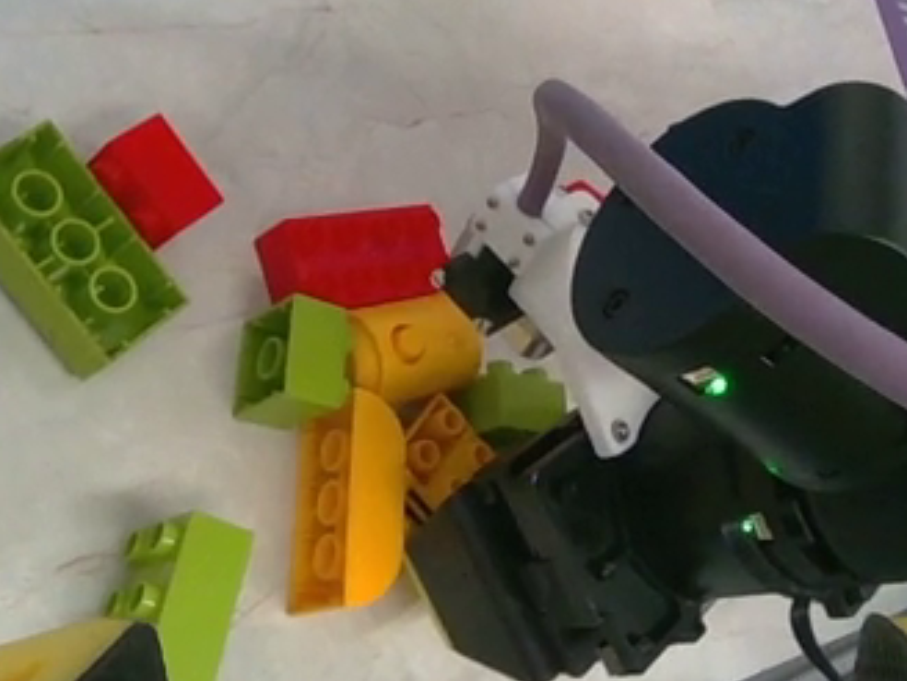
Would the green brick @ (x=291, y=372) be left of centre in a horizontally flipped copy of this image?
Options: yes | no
no
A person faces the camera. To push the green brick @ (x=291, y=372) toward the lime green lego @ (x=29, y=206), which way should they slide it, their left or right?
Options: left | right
right
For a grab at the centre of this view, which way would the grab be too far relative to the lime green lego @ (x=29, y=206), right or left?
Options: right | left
right
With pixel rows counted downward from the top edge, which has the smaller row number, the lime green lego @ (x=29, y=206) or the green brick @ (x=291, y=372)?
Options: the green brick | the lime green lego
the lime green lego
